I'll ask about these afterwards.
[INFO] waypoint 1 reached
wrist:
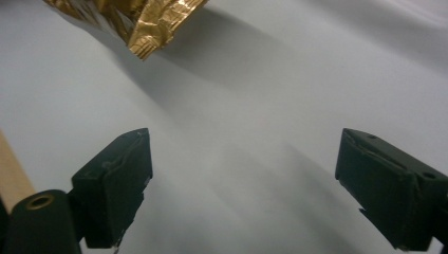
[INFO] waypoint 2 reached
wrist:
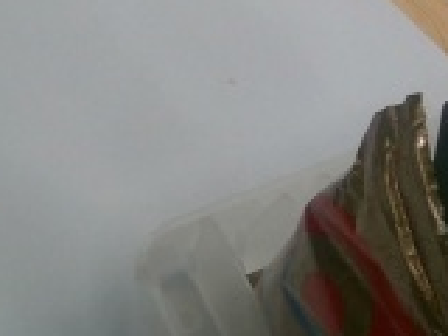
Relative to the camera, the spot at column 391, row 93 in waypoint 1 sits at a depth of 13.6 cm.
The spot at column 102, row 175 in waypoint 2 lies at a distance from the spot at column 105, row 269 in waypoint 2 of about 4.7 cm.
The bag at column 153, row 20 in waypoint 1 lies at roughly 12.5 cm from the camera.
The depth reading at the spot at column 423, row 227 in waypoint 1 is 6.4 cm.
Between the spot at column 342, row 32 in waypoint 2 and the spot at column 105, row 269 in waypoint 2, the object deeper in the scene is the spot at column 342, row 32 in waypoint 2.
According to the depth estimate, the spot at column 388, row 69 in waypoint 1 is 14.1 cm from the camera.
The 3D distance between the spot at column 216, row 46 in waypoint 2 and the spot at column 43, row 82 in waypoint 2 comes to 10.1 cm.
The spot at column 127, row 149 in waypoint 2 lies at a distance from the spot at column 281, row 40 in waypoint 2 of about 11.8 cm.
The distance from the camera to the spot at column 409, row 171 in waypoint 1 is 6.3 cm.
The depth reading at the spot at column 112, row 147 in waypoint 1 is 7.8 cm.
